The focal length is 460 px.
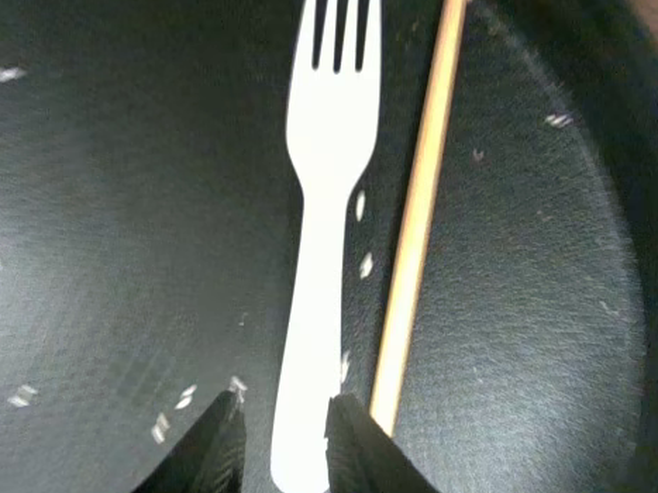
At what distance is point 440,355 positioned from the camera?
15.5cm

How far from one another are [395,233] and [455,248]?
20 millimetres

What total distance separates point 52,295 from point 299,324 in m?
0.090

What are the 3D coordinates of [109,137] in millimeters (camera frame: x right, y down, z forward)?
(-74, -37, 147)

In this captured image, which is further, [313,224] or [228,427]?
[313,224]

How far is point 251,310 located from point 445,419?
0.077 meters

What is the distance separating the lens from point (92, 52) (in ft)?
0.463

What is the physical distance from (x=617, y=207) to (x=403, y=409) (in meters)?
0.092

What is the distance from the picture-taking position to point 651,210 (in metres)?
0.139

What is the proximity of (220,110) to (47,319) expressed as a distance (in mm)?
99

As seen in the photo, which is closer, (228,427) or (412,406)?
(228,427)

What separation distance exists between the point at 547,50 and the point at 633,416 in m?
0.119

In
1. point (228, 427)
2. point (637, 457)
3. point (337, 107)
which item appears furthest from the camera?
point (637, 457)

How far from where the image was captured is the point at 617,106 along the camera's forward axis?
13.0cm

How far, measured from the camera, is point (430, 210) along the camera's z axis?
0.144m

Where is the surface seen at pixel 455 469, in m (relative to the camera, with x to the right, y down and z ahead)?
(0.044, 0.079, 0.165)

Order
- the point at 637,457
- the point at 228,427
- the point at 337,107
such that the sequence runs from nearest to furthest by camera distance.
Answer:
the point at 228,427 < the point at 337,107 < the point at 637,457

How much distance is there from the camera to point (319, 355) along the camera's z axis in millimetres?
154

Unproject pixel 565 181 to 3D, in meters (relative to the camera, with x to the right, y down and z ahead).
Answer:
(0.070, -0.019, 0.143)

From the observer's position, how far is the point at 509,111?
0.139 meters

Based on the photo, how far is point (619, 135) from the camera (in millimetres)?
133

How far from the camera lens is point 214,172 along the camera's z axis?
0.484 feet
